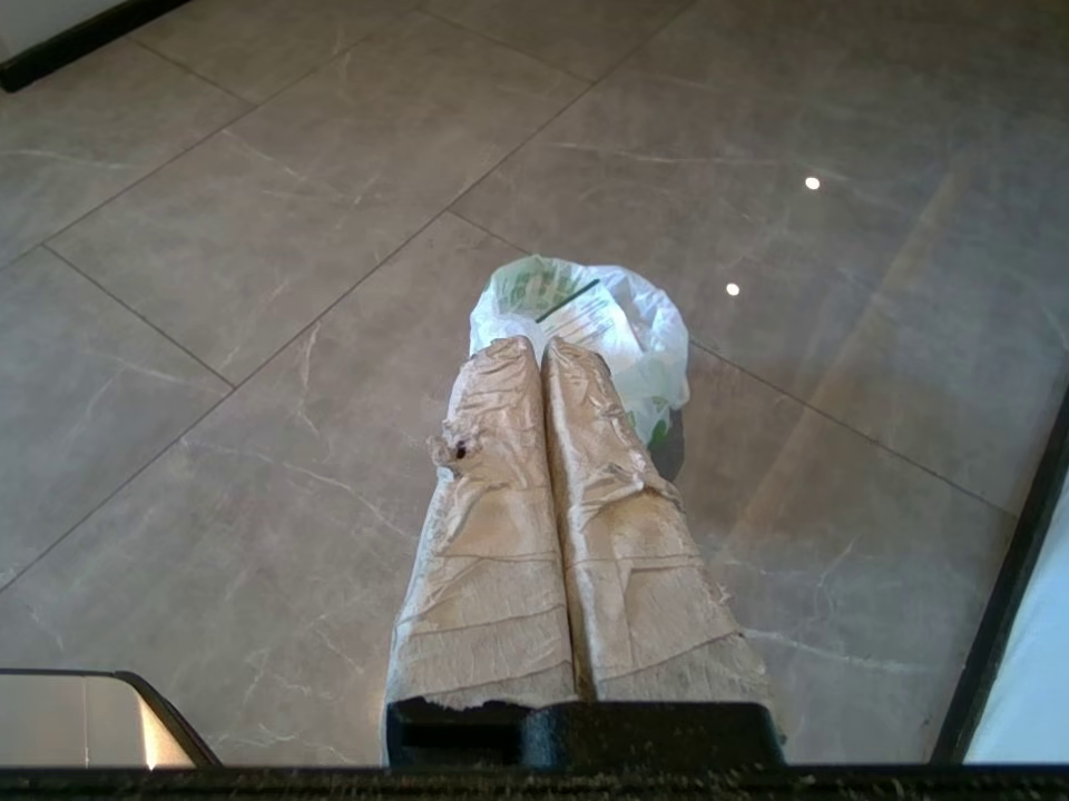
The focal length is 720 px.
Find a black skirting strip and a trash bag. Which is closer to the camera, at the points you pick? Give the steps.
Black skirting strip: pixel (984, 658), depth ≈ 70.6 cm
Trash bag: pixel (548, 298), depth ≈ 78.7 cm
Compare the depths: 70.6 < 78.7
Closer to the camera: black skirting strip
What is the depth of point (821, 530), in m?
0.791
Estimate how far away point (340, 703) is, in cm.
68.1
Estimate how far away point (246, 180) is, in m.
1.109
